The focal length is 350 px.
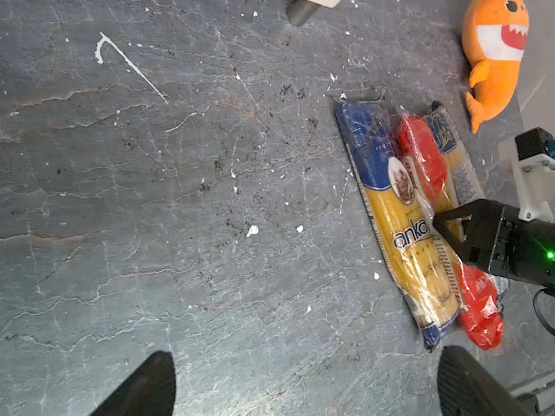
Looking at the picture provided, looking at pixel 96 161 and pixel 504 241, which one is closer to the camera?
pixel 96 161

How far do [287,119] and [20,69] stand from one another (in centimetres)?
21.8

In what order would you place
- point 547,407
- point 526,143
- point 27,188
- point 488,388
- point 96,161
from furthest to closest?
1. point 547,407
2. point 526,143
3. point 96,161
4. point 27,188
5. point 488,388

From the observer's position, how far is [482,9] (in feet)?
1.70

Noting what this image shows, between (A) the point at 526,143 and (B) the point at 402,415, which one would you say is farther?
(B) the point at 402,415

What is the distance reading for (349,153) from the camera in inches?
15.39

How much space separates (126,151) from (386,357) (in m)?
0.32

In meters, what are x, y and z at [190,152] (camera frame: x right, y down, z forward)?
(-0.074, -0.046, 0.304)

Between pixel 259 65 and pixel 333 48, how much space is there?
11.7 cm

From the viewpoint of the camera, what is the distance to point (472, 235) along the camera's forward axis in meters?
0.34

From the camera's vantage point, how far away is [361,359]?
0.36 m

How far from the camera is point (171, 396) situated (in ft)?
0.33

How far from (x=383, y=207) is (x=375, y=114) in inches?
4.16

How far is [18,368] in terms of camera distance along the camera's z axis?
23.3 cm

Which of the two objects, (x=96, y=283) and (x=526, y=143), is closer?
(x=96, y=283)

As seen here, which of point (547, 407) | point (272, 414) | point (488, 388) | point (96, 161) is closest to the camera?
point (488, 388)

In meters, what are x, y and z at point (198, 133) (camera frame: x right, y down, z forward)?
(-0.068, -0.063, 0.310)

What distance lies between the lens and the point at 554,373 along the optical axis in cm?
56.2

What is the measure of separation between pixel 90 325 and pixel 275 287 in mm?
144

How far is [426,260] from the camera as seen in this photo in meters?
0.39

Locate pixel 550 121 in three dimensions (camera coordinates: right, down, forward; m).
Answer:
(0.579, -0.172, 0.673)

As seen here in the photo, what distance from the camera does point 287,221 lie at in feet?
1.12

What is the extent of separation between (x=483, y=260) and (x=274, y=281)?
201 mm
